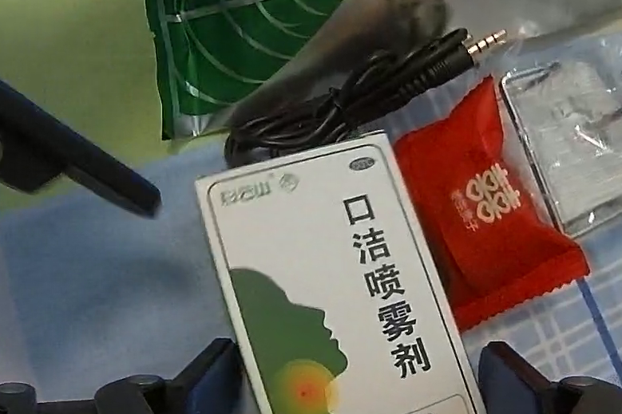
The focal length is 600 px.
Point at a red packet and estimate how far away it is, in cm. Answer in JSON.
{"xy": [501, 254], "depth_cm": 15.6}
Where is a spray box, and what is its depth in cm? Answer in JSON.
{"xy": [359, 373], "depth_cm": 13.4}
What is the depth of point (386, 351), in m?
0.137
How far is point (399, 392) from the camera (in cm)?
13.4
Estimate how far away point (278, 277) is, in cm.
13.8
